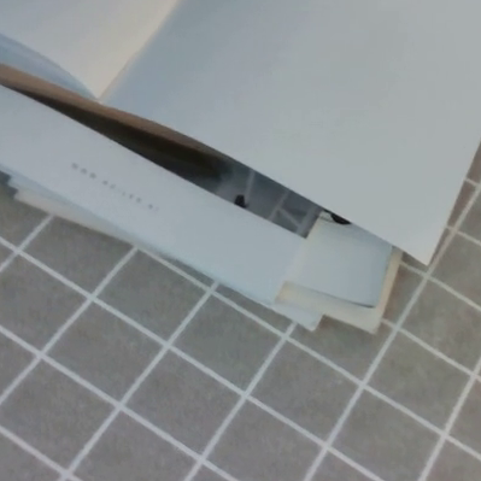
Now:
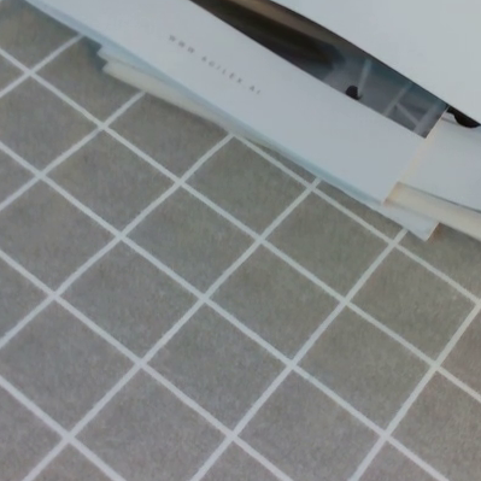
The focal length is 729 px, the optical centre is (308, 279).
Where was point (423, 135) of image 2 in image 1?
[304, 236]
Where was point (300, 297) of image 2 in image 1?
[206, 395]
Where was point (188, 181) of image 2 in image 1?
[99, 296]
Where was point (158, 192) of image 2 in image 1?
[73, 309]
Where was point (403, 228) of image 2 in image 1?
[292, 322]
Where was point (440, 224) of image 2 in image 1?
[324, 316]
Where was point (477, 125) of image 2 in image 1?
[349, 223]
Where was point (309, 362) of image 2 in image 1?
[216, 455]
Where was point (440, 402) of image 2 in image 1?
[332, 479]
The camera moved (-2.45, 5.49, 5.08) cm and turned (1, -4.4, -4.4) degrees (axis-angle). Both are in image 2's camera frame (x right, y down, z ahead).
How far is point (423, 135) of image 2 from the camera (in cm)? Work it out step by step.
Same point in image 1: (304, 236)
Lens distortion: small
Corrected for the turn = (304, 236) rotated by (-1, 4.4, 4.4) degrees = (363, 251)
Shift in y = 251 − 135 = 116 px
Pixels from centre = 251 − 279 = -28 px
Depth = (focal length × move down − pixels from centre × move ahead) ÷ shift = (729 × 5.49 − (-28) × 5.08) ÷ 116 = (4002.21 − (-142.24)) ÷ 116 = 4144.45 ÷ 116 = 35.7 cm
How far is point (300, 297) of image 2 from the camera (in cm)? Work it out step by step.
Same point in image 1: (206, 395)
Lens distortion: small
Corrected for the turn = (206, 395) rotated by (-1, 4.4, 4.4) degrees = (253, 401)
Shift in y = 401 − 297 = 104 px
Pixels from centre = 401 − 279 = 122 px
Depth = (focal length × move down − pixels from centre × move ahead) ÷ shift = (729 × 5.49 − 122 × 5.08) ÷ 104 = (4002.21 − 619.76) ÷ 104 = 3382.45 ÷ 104 = 32.5 cm
